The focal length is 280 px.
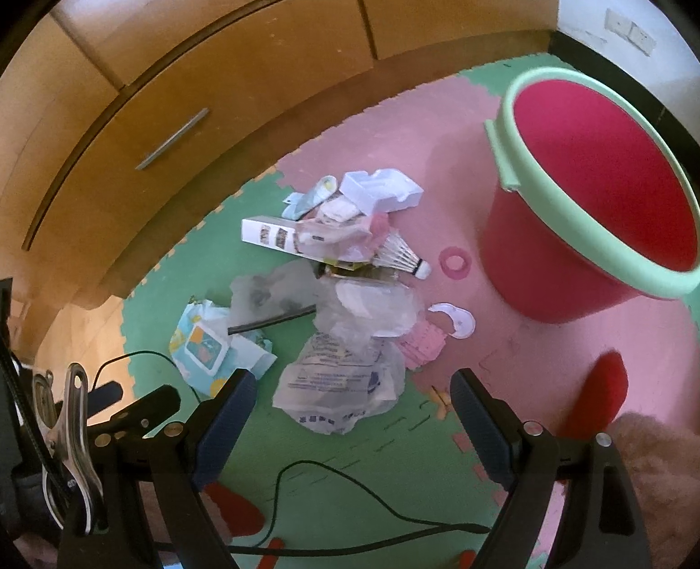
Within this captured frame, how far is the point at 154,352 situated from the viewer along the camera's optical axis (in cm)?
49.0

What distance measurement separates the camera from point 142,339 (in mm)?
514

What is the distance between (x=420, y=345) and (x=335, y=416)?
0.144m

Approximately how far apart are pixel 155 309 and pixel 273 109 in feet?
1.626

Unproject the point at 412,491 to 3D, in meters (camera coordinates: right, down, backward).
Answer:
(0.087, 0.287, -0.305)

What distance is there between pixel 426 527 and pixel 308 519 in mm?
182

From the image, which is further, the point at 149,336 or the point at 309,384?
the point at 149,336

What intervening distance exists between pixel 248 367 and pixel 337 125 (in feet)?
1.758

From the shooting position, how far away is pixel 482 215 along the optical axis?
413mm

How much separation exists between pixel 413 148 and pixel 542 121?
0.971 ft

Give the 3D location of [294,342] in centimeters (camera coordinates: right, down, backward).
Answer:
(-8.5, 8.9, -41.6)

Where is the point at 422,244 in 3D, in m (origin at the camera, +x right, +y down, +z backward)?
(0.112, -0.062, -0.420)

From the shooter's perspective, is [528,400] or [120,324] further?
[120,324]

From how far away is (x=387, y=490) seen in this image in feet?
1.030

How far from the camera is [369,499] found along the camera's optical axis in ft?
1.031

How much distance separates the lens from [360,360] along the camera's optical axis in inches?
13.41

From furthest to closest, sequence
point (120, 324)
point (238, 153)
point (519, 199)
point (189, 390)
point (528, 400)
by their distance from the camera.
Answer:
point (120, 324), point (238, 153), point (189, 390), point (528, 400), point (519, 199)

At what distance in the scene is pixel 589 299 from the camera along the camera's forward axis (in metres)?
0.196

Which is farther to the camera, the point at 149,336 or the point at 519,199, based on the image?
the point at 149,336

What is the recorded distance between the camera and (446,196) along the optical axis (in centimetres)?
44.0

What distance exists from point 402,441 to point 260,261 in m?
0.377

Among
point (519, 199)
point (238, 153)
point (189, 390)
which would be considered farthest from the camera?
point (238, 153)

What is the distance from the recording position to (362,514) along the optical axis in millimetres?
307
